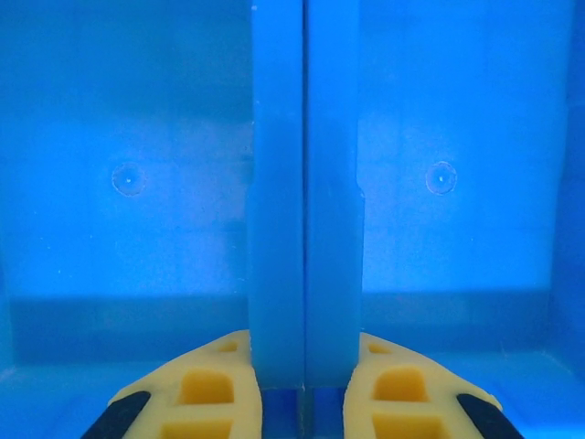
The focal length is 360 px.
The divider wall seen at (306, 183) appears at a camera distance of 7 cm.
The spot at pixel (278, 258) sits 7 cm from the camera.
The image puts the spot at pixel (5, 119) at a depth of 10 cm.
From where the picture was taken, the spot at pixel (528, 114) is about 11 cm away.
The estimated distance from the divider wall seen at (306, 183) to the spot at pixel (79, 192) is 8 cm.
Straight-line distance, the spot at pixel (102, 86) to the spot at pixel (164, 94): 2 cm.
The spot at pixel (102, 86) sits 10 cm from the camera.
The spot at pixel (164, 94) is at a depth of 11 cm.
